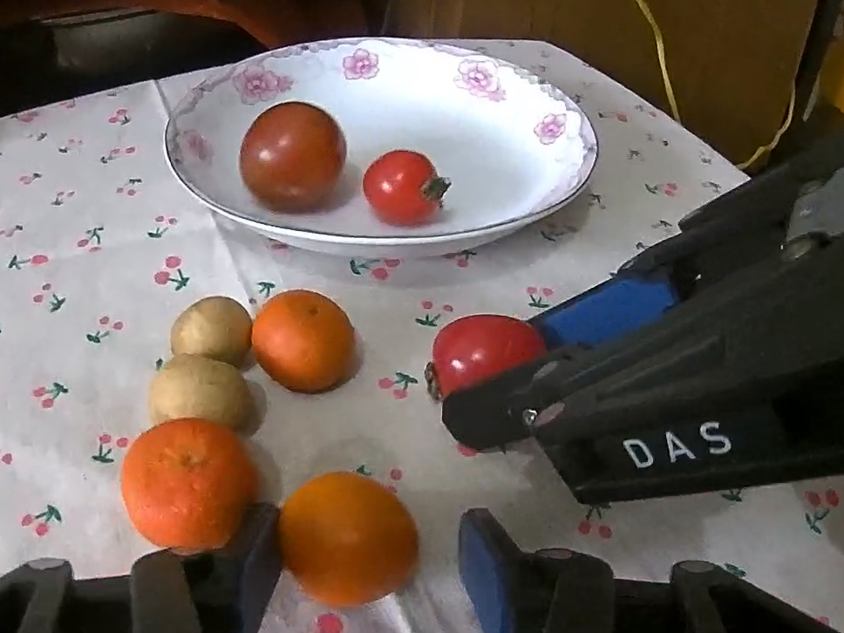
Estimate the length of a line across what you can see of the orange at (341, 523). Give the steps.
Physical span ≈ 3.1 cm
Edges: (322, 474), (373, 601)
Span in the image = √((373 − 322)² + (601 − 474)²) = 137 px
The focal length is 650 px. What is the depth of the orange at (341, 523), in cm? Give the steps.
Depth = focal length × physical span ÷ span in the image = 650 × 3.1 ÷ 137 = 14.7 cm
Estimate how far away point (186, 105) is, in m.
0.266
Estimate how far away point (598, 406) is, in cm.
10.3
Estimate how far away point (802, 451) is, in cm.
7.5
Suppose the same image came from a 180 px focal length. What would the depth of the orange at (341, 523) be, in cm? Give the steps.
Depth = focal length × physical span ÷ span in the image = 180 × 3.1 ÷ 137 = 4.1 cm
